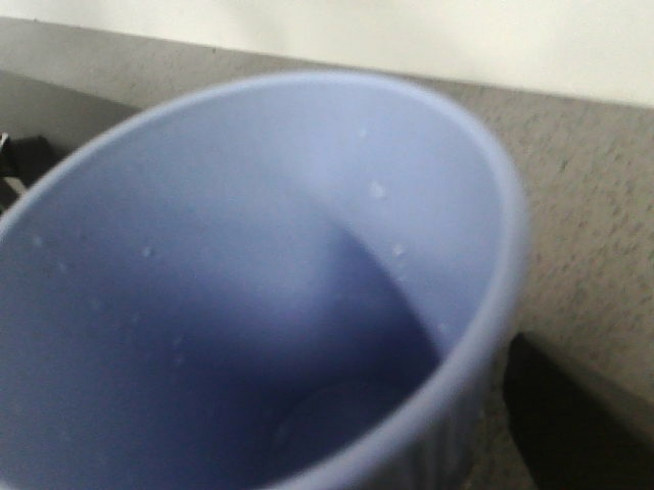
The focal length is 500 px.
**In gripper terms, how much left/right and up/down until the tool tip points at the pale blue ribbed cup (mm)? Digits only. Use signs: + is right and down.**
(-18, -16)

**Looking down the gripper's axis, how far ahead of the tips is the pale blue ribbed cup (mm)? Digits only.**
12

